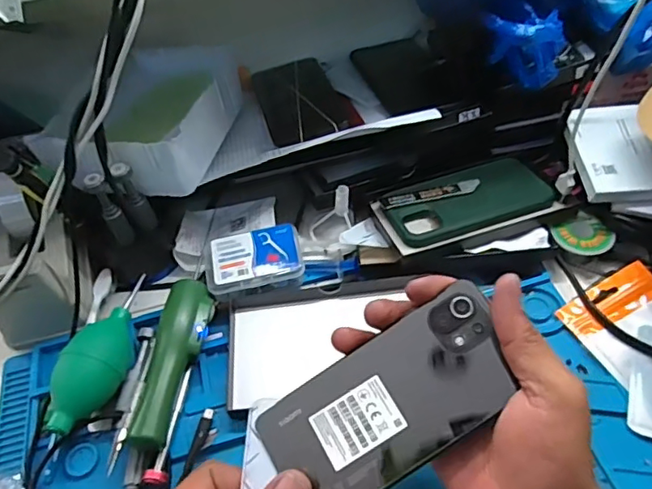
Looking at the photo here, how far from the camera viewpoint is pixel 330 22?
0.59 meters

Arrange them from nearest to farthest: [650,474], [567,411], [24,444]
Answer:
[567,411] < [650,474] < [24,444]

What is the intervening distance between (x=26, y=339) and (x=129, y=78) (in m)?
0.27

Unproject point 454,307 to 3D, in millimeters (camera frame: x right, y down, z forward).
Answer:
(77, 38, 320)

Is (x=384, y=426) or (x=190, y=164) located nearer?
(x=384, y=426)

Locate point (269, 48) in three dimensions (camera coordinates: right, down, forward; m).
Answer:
(-0.065, -0.225, 0.609)

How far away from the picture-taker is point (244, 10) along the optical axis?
583mm

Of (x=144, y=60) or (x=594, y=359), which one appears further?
(x=144, y=60)

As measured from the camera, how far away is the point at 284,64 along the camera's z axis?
0.62 metres

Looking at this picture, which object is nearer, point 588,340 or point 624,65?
point 588,340

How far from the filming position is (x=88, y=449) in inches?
16.13

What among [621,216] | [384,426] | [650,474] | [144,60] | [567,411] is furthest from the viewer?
[144,60]

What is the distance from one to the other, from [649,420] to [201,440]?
13.03 inches

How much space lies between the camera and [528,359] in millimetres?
280

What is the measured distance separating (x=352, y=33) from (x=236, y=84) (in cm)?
15.8

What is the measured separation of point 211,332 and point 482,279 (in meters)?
0.25

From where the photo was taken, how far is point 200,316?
17.44 inches

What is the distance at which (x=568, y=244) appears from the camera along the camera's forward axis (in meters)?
0.47

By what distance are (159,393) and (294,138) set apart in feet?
0.84

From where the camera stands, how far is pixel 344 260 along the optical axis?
488 millimetres

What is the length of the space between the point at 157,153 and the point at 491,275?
30.9cm

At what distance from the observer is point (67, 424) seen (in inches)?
15.07

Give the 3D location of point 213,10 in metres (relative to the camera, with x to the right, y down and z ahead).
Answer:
(-0.123, -0.255, 0.576)
